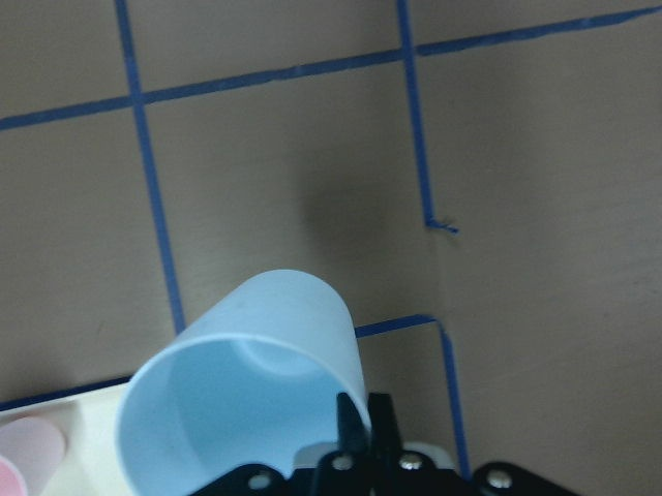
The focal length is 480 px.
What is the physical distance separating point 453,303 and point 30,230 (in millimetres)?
390

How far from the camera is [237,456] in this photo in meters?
0.171

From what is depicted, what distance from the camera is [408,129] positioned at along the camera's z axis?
1.442ft

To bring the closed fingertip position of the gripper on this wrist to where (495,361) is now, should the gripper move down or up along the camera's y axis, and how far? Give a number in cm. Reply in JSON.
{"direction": "down", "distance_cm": 5.0}

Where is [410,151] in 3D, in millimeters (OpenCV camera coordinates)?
(70, -91, 441)

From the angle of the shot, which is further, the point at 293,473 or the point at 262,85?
the point at 262,85

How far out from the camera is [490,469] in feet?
0.355

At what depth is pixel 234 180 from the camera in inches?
17.06

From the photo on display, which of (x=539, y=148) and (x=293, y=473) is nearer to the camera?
(x=293, y=473)

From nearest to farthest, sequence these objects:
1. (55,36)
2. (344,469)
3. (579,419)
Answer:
1. (344,469)
2. (55,36)
3. (579,419)

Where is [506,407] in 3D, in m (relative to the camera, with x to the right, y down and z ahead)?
(0.168, 0.153, 0.466)

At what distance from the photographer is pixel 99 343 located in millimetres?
431

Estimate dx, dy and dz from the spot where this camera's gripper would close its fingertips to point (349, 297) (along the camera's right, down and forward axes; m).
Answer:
(0.002, -0.014, 0.286)

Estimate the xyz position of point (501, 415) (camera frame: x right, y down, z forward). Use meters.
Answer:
(0.163, 0.161, 0.466)

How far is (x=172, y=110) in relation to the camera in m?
0.423

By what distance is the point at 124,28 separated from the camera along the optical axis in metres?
0.415

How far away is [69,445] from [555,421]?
1.490 ft

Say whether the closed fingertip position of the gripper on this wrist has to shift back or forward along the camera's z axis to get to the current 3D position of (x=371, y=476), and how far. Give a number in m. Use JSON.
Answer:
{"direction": "back", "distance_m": 0.050}

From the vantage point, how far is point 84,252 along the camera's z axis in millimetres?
428

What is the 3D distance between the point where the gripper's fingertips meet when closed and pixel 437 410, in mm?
325

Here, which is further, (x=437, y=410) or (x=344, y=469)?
(x=437, y=410)

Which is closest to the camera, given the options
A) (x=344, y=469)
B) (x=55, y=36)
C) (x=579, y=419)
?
(x=344, y=469)

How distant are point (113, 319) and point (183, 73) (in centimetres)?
22.9

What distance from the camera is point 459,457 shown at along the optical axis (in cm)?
46.4

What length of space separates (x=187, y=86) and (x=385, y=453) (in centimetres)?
38.8

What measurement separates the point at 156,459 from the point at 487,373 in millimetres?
374

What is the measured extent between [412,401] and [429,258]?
0.137 m
